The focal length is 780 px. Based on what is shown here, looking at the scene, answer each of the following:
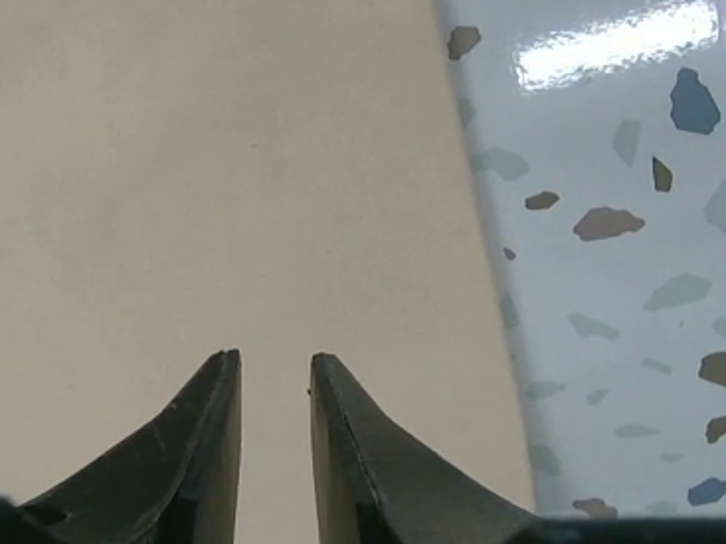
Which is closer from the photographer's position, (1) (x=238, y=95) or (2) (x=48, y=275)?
(1) (x=238, y=95)

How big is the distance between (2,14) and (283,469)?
203 millimetres

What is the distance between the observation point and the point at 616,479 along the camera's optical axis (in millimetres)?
313

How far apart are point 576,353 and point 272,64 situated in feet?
0.481

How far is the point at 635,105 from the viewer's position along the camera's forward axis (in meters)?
0.241

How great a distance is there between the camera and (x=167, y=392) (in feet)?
1.014

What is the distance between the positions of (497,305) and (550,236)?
3.1 cm

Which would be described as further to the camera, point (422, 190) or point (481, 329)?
point (481, 329)

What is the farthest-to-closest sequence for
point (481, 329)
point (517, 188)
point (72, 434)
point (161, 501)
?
point (72, 434)
point (481, 329)
point (517, 188)
point (161, 501)

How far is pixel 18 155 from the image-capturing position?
26.2 centimetres

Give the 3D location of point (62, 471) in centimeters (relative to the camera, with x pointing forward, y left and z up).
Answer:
(33.7, 13.5, -9.0)

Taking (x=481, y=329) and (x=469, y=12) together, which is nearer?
(x=469, y=12)

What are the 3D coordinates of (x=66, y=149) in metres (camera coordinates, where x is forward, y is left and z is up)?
(0.260, 0.102, 0.042)

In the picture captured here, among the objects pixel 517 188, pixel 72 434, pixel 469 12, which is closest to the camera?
pixel 469 12

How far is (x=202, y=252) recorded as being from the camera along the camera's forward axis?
10.87 inches

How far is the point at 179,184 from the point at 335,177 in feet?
0.178

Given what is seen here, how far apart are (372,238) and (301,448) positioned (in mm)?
101

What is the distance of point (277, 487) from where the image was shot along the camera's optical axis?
0.329m

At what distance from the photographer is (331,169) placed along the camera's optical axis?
25.7 centimetres

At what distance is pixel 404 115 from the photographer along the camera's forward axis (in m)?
0.246

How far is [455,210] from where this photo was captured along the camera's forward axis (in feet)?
0.856

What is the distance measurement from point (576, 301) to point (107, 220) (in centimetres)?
16.7

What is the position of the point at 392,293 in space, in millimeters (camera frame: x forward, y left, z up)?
(278, -10, -8)
